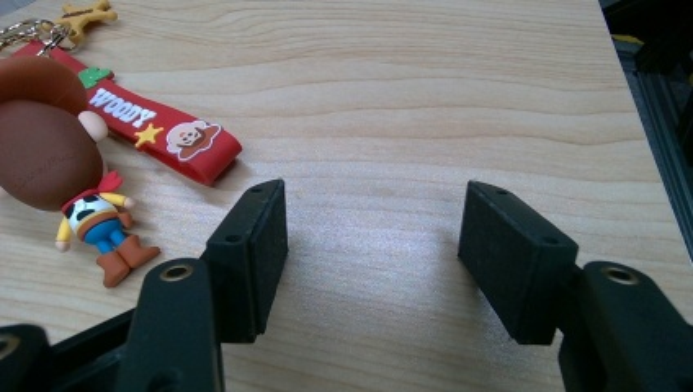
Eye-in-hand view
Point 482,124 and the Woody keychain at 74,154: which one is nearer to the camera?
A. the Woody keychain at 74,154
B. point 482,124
A. the Woody keychain at 74,154
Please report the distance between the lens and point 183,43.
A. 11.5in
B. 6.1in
B. 6.1in
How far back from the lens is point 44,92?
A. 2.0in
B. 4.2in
B. 4.2in
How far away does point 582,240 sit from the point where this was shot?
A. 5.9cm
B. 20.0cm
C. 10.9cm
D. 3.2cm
C. 10.9cm
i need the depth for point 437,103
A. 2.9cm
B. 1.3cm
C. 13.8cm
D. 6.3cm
C. 13.8cm
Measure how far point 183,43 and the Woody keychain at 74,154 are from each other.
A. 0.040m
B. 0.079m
B. 0.079m
